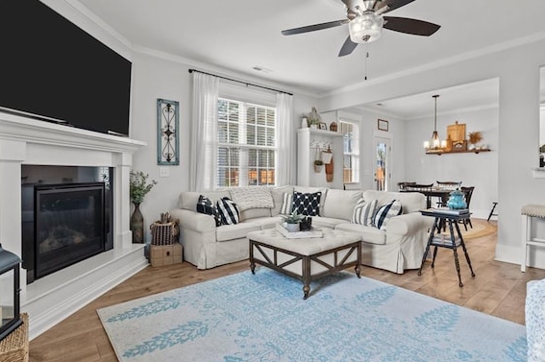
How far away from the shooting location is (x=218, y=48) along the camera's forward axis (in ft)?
12.3

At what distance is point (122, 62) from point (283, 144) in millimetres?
2833

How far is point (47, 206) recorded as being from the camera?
8.38 feet

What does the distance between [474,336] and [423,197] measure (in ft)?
6.50

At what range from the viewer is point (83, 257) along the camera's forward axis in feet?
9.55

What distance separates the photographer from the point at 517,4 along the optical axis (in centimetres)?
283

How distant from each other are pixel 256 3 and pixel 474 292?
3.34m

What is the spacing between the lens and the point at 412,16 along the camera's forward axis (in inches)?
119

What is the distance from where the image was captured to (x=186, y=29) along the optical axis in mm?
3256

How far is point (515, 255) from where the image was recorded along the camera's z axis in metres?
3.65

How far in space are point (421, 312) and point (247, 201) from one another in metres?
2.61

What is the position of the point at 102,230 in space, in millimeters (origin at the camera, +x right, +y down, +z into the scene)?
(-1863, 546, 3199)

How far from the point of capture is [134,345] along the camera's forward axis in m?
1.86

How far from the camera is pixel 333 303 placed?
2475mm

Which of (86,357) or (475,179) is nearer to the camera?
(86,357)

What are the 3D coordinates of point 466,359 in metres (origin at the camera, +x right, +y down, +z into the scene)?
(1.12, 1.04, 1.76)

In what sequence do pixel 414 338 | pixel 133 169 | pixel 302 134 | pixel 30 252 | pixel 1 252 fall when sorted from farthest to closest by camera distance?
1. pixel 302 134
2. pixel 133 169
3. pixel 30 252
4. pixel 414 338
5. pixel 1 252

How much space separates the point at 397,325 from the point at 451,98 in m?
5.87

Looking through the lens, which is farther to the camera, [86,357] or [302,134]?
[302,134]

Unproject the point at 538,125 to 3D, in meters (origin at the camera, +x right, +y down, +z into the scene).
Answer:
(3.03, -0.64, 3.48)

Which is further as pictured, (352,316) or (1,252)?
(352,316)

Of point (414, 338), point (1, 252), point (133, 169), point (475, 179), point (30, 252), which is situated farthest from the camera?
point (475, 179)

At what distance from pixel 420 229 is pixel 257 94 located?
3.22m
